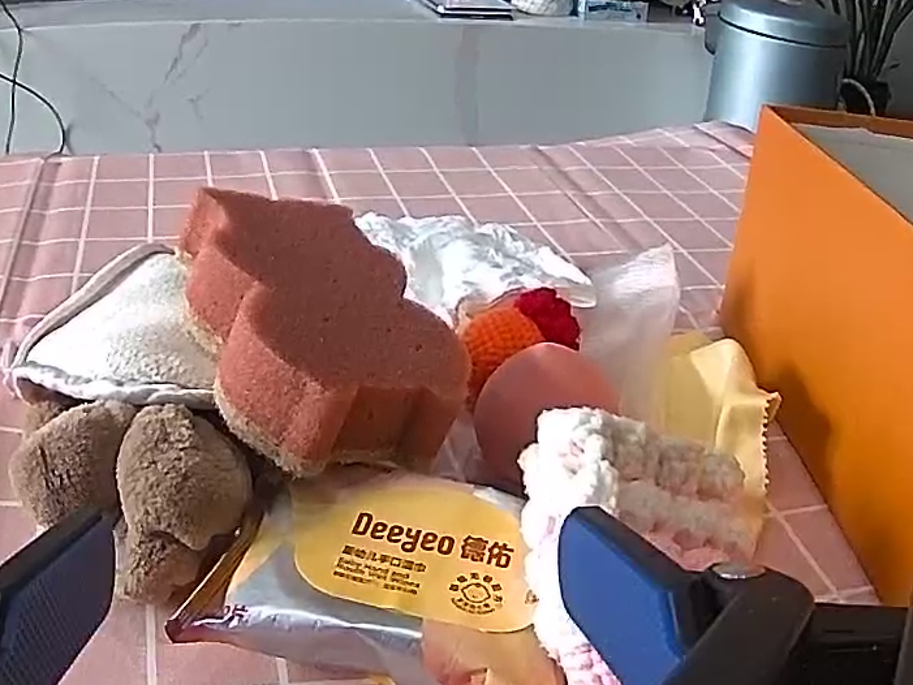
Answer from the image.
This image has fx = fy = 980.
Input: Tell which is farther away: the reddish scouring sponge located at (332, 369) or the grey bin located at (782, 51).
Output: The grey bin
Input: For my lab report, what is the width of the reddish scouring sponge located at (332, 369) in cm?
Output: ~8.0 cm
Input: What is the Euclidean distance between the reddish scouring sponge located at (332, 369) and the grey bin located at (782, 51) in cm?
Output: ~152.8 cm
